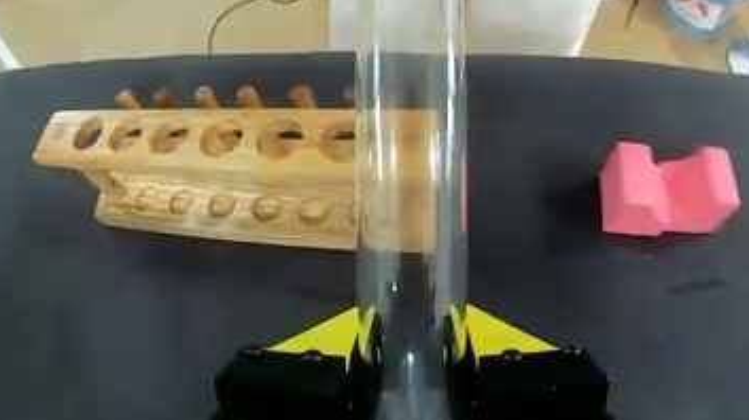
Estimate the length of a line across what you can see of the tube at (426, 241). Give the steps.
Actual size ≈ 2.3 cm
Endpoints: (359, 241), (465, 241)
Apparent size = 465 − 359 = 106 px
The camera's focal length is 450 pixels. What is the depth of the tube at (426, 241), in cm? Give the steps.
Distance from the camera = focal length × actual size ÷ apparent size = 450 × 2.3 ÷ 106 = 9.8 cm
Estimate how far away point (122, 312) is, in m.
0.22
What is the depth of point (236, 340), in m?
0.22
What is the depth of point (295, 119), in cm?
19.4
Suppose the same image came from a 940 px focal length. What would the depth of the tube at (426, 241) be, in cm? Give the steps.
Distance from the camera = focal length × actual size ÷ apparent size = 940 × 2.3 ÷ 106 = 20.4 cm
